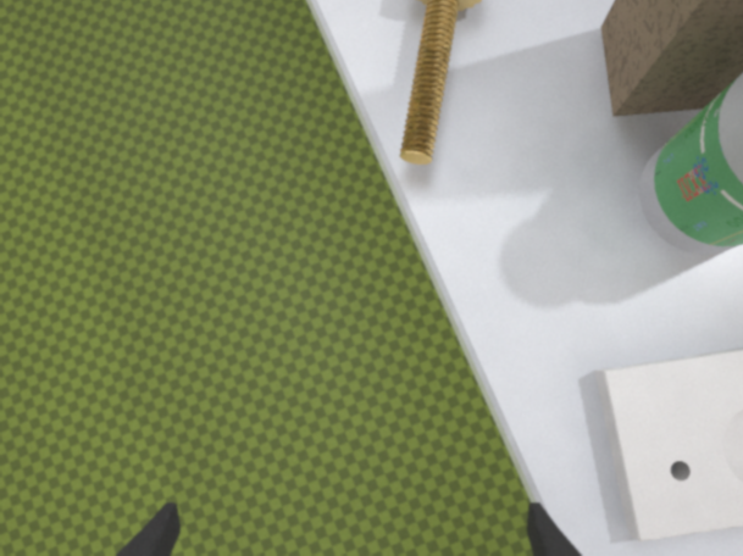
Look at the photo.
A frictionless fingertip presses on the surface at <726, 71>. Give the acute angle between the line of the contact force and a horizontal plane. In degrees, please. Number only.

0

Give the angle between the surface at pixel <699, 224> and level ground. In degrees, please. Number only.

90

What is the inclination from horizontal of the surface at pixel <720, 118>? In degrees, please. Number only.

89

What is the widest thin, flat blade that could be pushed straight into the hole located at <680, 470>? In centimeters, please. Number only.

0.6

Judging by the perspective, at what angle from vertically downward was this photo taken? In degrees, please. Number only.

9

